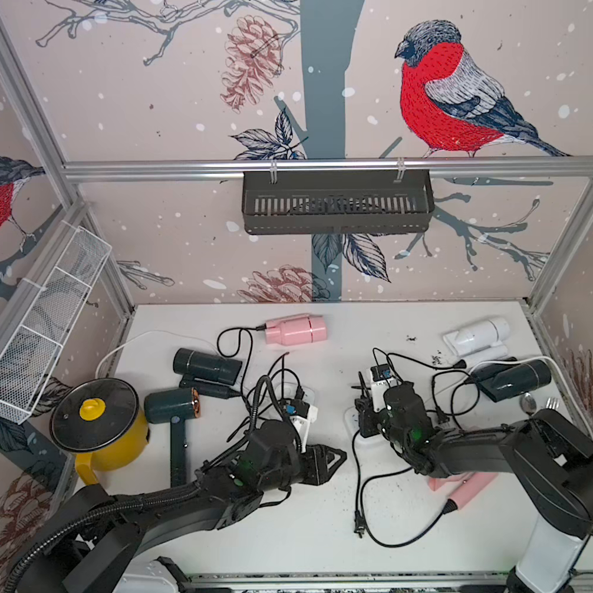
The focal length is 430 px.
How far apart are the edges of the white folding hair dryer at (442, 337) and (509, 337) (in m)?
0.172
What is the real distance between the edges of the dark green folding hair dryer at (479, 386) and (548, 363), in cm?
17.7
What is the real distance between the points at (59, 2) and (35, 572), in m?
0.881
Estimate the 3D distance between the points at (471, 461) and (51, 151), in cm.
100.0
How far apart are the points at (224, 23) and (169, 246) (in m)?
0.522
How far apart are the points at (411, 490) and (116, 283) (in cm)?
94.7
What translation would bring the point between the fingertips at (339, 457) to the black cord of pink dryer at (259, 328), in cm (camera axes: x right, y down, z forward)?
-19.1, -25.9, 32.5
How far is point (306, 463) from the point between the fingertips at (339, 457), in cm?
10.6
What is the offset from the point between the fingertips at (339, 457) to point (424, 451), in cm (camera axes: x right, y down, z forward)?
13.3, -4.2, -11.7
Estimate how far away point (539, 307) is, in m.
1.256
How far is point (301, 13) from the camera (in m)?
0.766
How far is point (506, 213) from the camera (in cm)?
105.5
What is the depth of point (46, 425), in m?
0.861
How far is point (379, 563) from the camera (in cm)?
80.7
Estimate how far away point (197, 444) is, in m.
0.980
